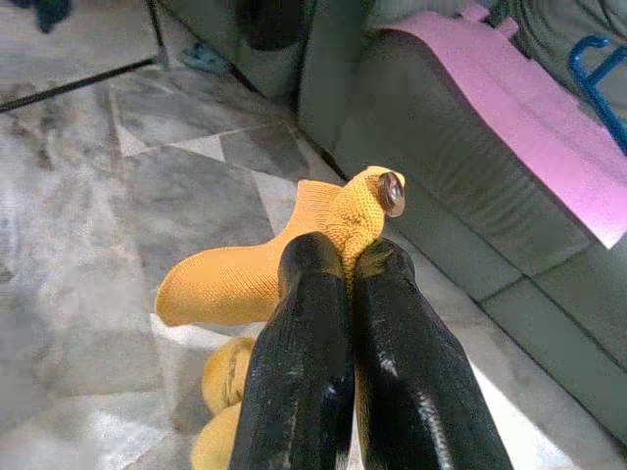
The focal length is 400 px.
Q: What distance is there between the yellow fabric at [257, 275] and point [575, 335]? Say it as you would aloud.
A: Eighty-nine centimetres.
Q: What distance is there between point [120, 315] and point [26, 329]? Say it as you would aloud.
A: Fifteen centimetres.
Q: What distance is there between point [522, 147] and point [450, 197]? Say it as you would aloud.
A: Seventeen centimetres.
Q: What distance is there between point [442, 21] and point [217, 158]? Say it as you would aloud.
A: Sixty-one centimetres.
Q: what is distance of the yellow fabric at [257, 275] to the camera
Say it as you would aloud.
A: Twelve centimetres.
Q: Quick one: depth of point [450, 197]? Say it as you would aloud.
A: Eighty-two centimetres.
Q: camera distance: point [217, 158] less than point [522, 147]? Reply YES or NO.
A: NO.
